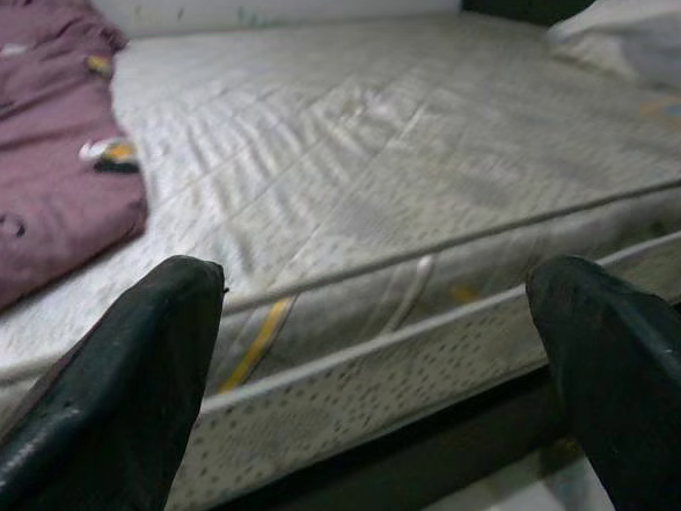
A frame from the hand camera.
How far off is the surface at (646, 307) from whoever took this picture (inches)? 2.9 inches.
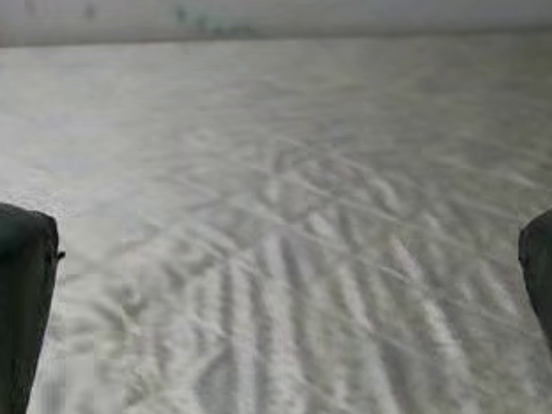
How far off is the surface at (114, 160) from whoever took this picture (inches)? 38.3 inches.
